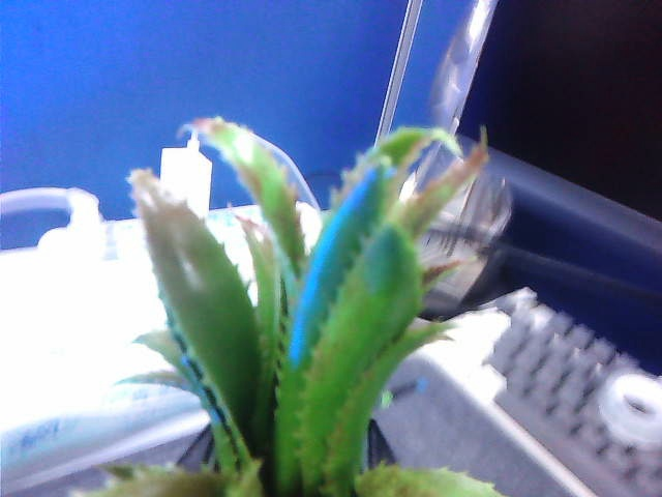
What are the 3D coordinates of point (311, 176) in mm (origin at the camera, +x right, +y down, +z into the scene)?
(-32, -90, 603)

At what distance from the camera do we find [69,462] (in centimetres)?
24.3

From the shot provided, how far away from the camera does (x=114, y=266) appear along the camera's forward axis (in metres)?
0.348

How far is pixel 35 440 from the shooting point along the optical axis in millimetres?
244

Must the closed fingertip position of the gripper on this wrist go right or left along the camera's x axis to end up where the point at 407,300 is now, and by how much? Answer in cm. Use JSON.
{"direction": "right", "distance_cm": 2.1}

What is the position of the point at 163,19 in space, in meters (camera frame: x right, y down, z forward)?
(-0.151, -0.198, 0.412)

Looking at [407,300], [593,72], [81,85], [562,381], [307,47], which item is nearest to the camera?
[407,300]

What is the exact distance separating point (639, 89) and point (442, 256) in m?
0.210

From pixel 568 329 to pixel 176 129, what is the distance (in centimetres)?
40.5

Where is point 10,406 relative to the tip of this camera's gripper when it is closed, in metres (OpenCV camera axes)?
(-0.154, 0.042, 0.138)

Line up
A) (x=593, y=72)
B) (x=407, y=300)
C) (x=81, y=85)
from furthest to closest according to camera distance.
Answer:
(x=81, y=85), (x=593, y=72), (x=407, y=300)

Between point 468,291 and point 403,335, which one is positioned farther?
point 468,291

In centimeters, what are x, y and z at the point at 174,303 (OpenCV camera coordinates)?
(-2.7, 0.9, 7.9)

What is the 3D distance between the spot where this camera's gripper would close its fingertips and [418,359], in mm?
280

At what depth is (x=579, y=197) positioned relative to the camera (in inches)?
11.67

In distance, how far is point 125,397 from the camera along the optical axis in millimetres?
275

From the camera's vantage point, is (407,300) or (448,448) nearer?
(407,300)

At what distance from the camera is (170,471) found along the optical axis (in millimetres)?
79

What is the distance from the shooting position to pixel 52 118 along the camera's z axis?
39.7 centimetres

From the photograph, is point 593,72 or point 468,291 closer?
point 593,72

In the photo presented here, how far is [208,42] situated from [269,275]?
0.423 m

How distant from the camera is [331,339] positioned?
0.256ft

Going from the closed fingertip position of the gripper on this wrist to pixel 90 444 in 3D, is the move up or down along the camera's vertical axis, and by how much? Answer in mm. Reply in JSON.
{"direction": "down", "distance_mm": 70}

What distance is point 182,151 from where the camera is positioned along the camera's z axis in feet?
1.444

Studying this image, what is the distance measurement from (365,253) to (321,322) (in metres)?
0.014

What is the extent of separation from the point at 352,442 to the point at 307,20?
49.4cm
